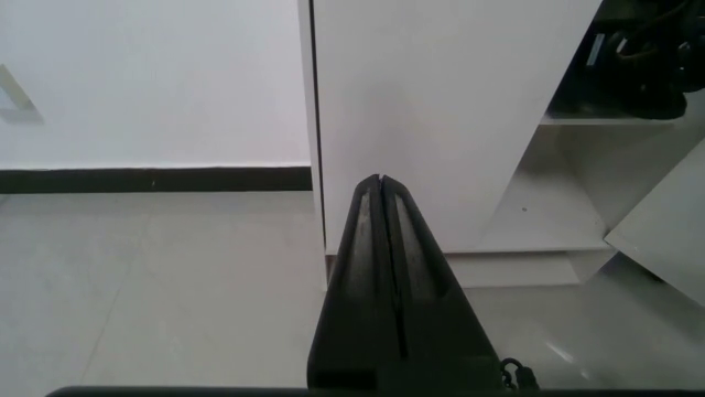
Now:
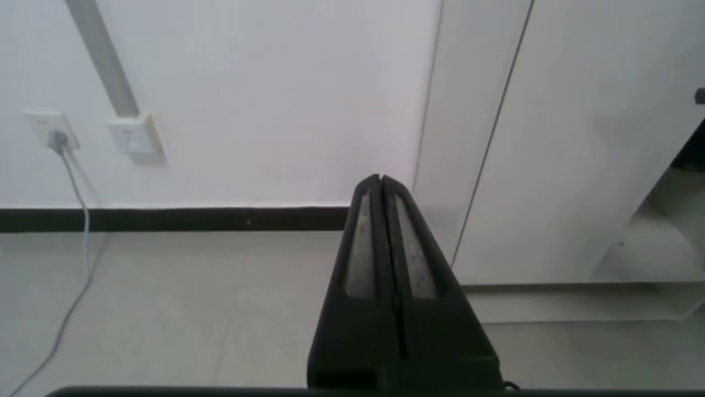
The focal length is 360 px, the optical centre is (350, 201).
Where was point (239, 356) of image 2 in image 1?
[118, 322]
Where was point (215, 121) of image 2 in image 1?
[78, 72]
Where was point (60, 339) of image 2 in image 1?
out of view
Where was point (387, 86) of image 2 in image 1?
[262, 29]
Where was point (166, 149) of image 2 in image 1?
[34, 103]
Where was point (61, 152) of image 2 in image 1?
out of view
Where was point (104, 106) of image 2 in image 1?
out of view
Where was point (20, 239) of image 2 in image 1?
out of view
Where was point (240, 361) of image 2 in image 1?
[119, 327]
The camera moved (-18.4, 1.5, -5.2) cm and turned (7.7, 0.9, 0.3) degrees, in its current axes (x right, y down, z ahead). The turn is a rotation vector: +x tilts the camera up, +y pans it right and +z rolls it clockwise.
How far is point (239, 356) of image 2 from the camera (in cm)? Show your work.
Match in image 1: (118, 322)
Lens distortion: small
Without the rotation = (118, 322) rotated by (-7.7, -0.9, -0.3) degrees = (97, 382)
Parallax in x = 97 - 239 = -142 px
Pixels from centre = 97 - 350 = -253 px
Depth = (focal length * move right - pixels from centre * move ahead) / parallax = (360 * (-18.4) - (-253) * (-5.2)) / (-142) = (-6624 - 1315.6) / (-142) = -7939.6 / (-142) = 55.9 cm
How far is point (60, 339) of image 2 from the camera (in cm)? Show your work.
Match in image 1: out of view, so can't triangulate
Depth ~ 56.0 cm
